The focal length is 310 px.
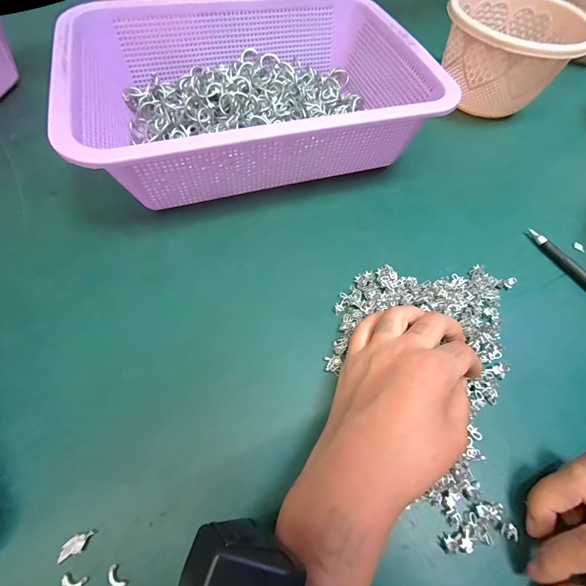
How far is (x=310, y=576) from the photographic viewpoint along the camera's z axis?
0.388 feet

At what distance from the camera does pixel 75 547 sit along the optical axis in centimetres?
16.3

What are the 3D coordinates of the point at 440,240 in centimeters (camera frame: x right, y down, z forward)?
(13.3, -4.7, 27.1)

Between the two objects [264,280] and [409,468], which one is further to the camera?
[264,280]

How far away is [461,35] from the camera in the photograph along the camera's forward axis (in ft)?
1.00

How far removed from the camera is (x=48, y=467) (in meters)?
0.18

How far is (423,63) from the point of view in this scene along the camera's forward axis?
25.9 centimetres

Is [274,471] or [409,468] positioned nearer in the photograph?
[409,468]

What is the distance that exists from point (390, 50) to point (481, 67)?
0.10m

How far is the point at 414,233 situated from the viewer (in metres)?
0.28

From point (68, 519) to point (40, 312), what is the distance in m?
0.13

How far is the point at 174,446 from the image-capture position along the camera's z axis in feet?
0.61

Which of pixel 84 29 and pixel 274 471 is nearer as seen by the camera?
pixel 274 471

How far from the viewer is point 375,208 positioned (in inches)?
11.36

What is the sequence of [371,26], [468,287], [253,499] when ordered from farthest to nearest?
[371,26]
[468,287]
[253,499]

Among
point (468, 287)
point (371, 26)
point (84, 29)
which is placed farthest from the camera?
point (371, 26)

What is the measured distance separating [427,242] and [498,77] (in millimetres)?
202

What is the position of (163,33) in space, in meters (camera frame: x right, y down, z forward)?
(-0.129, -0.262, 0.305)

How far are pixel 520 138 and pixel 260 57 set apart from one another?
0.31 metres

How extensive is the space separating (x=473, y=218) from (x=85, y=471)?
1.161ft

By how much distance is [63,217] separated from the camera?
265 millimetres

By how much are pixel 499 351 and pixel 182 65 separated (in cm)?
40.5

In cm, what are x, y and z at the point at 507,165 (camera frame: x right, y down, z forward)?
(23.2, -13.8, 31.8)
